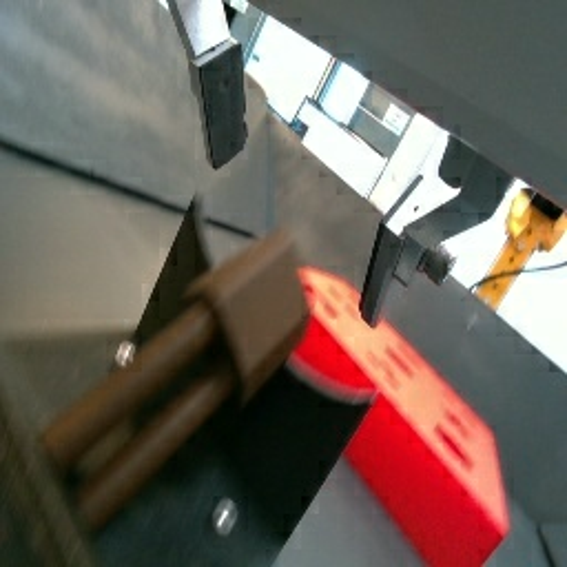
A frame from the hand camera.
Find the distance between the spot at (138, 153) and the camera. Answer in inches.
approx. 14.5 in
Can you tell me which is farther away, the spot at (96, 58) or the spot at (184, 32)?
the spot at (96, 58)
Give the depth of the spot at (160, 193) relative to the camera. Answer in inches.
approx. 15.4 in
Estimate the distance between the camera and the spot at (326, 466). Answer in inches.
approx. 5.8 in
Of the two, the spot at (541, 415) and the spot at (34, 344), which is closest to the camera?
the spot at (34, 344)
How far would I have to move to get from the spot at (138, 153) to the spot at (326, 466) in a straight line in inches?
approx. 12.7 in
